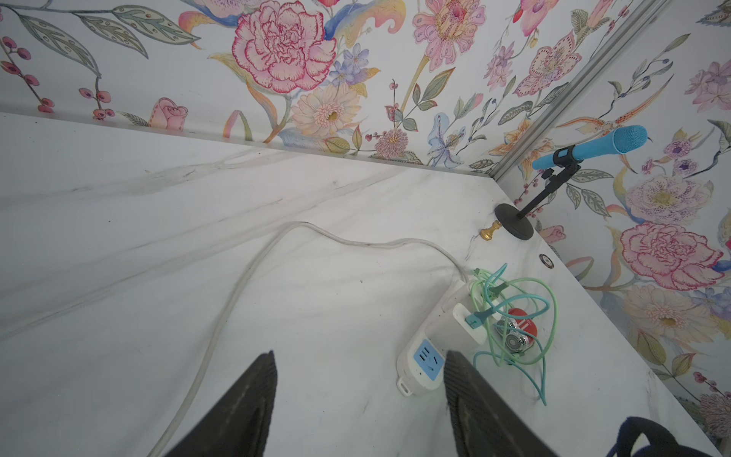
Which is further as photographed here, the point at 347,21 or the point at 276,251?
the point at 347,21

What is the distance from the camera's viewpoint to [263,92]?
441 millimetres

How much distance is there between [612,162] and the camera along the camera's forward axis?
66.0 centimetres

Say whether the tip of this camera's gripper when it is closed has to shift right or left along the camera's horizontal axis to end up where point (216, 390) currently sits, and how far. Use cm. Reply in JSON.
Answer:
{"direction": "left", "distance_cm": 13.7}

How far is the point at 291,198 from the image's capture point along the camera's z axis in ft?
1.384

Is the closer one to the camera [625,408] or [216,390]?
[216,390]

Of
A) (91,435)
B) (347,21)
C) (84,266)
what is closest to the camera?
(91,435)

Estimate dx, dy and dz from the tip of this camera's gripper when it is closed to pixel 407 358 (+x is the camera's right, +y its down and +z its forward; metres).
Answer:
(0.054, 0.102, 0.211)

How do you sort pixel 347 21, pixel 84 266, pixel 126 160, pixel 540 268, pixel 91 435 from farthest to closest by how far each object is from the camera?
pixel 540 268 > pixel 347 21 > pixel 126 160 > pixel 84 266 > pixel 91 435

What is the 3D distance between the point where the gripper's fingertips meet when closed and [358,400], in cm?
23.0

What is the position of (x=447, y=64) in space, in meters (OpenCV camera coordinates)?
(0.176, -0.308, 0.531)

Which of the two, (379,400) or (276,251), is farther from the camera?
(276,251)

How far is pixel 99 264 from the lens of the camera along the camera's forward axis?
262 mm

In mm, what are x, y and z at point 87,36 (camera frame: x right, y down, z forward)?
(-346, -220, 322)

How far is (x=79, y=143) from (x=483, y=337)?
0.555 meters

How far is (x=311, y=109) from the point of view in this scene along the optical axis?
19.44 inches

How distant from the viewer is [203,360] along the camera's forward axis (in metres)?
0.244

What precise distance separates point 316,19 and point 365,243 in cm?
33.4

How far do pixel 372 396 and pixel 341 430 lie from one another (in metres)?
0.047

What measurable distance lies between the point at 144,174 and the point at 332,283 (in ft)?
0.940

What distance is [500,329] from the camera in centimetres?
42.3

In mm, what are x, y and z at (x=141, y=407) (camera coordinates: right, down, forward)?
(-184, 144, 214)

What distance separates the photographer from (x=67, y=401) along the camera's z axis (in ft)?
0.654

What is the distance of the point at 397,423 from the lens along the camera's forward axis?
0.933 feet

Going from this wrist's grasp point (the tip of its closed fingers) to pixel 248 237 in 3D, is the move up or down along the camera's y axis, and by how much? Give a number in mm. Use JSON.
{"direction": "up", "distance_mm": 31}

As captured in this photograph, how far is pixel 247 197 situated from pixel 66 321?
22.0 centimetres

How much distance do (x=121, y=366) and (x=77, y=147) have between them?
0.917 feet
